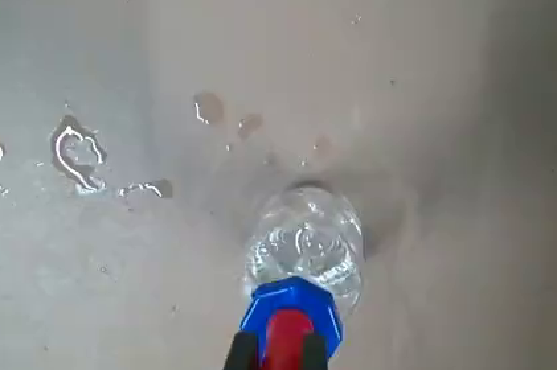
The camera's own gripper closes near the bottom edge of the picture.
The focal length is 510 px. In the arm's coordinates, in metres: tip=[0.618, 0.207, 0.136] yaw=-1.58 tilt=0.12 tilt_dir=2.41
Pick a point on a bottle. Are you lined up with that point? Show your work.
Bottle: at (306, 237)
Spot straight below the gripper: (281, 358)
Gap right in the image ~ 0.001 m
Gap up in the image ~ 0.015 m
Image right, in the arm's axes = (cos(yaw), sin(yaw)) = (cos(-1.58), sin(-1.58)) = (-0.009, -1.000)
Image up, in the arm's axes = (-sin(yaw), cos(yaw)) = (1.000, -0.009)
Move = gap right * image right + gap up * image up = 0.001 * (-0.009, -1.000) + 0.015 * (1.000, -0.009) = (0.015, -0.001) m
Goal = tip + move = (0.618, 0.207) + (0.015, -0.001) = (0.633, 0.206) m
Distance to move = sqrt(0.015**2 + (-0.001)**2) = 0.015 m
Lined up (within 0.02 m)? 0.015 < 0.02, so yes
